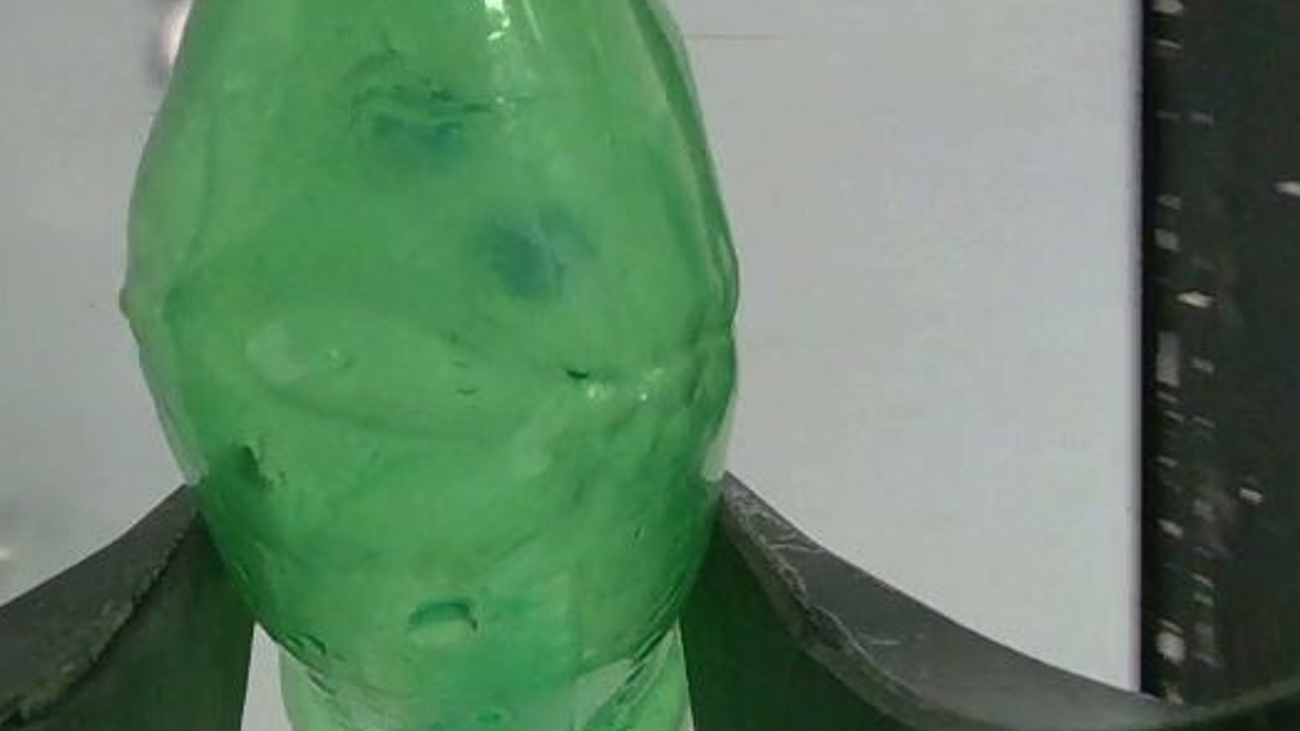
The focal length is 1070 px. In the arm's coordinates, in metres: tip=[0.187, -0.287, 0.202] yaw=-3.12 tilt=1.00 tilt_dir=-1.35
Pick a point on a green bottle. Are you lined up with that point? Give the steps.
Green bottle: pixel (431, 292)
Spot straight below the gripper: (477, 477)
Gap right in the picture ≈ 0.017 m (measured in the arm's xy plane; from this camera angle, the point appears left of the landing spot)
Gap up in the picture ≈ 0.017 m
Picture right, in the arm's axes = (cos(yaw), sin(yaw)) = (cos(-3.12), sin(-3.12)) = (-1.000, -0.022)
Picture up, in the arm's axes = (-sin(yaw), cos(yaw)) = (0.022, -1.000)
Move = gap right × picture right + gap up × picture up = 0.017 × (-1.000, -0.022) + 0.017 × (0.022, -1.000) = (-0.017, -0.017) m
Target = tip + move = (0.187, -0.287) + (-0.017, -0.017) = (0.170, -0.304) m
Length of the move = √((-0.017)² + (-0.017)²) = 0.024 m
Lined up (within 0.02 m)? 0.024 ≥ 0.02, so no
